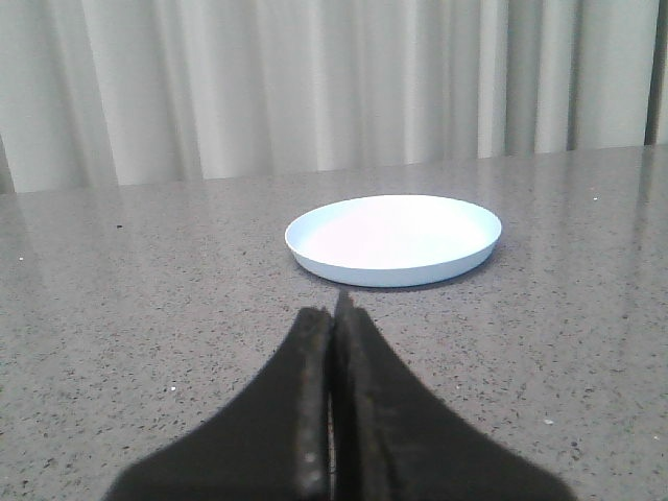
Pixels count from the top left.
Question: Along the viewing direction, how far away is the surface at (x=348, y=99) (m)?
Answer: 0.74

Question: Work out how much farther the surface at (x=425, y=39) lies from the camera than the surface at (x=234, y=436) does. (in m)
Answer: 0.64

Question: If you measured straight from the surface at (x=234, y=436) to the plate at (x=396, y=238) with a ruler, what would you get (m)?
Answer: 0.41

Question: depth check: the surface at (x=47, y=156) beyond the plate at (x=396, y=238)?
Answer: Yes

Question: Which of these two is further from the camera: the surface at (x=179, y=328), the surface at (x=158, y=129)?
Answer: surface at (x=158, y=129)

